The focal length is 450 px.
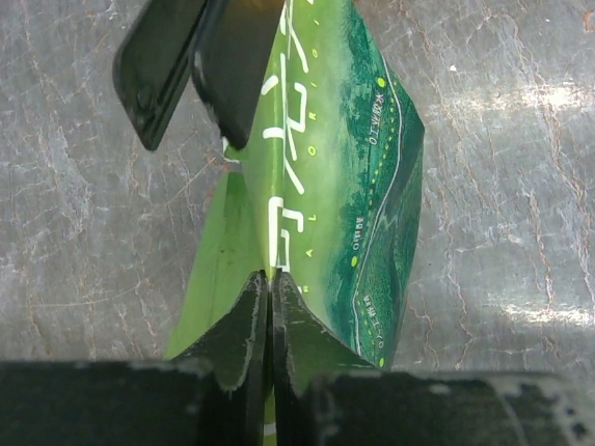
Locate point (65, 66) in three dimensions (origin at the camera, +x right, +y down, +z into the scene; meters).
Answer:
(-0.207, -0.140, 0.391)

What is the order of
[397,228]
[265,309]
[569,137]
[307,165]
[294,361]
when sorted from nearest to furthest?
1. [294,361]
2. [265,309]
3. [307,165]
4. [397,228]
5. [569,137]

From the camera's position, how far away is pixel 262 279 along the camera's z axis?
0.447 feet

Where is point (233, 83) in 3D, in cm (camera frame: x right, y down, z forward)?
(-1.3, -2.7, 8.6)

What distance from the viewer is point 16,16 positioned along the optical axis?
0.401 m

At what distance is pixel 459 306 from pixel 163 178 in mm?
251

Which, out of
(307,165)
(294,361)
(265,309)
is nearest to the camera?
(294,361)

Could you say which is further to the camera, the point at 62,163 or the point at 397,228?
the point at 62,163

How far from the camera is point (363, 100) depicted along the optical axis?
205 millimetres

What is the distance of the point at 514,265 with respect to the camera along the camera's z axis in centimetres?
31.6

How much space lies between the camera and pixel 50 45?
393mm

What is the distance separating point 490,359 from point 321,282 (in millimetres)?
198

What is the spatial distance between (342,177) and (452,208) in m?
0.161

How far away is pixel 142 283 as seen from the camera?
1.230 ft

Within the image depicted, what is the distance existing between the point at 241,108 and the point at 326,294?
0.375 feet

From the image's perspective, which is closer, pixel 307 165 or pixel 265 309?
pixel 265 309

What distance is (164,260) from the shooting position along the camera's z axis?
37.1cm

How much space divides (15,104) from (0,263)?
150 millimetres

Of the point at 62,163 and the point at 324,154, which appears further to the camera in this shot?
the point at 62,163

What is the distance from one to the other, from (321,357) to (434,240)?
263 millimetres

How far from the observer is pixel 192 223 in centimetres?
36.5

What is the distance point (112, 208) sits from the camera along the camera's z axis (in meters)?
0.381

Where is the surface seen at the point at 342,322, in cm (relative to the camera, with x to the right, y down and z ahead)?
(1.9, 4.3, 19.6)
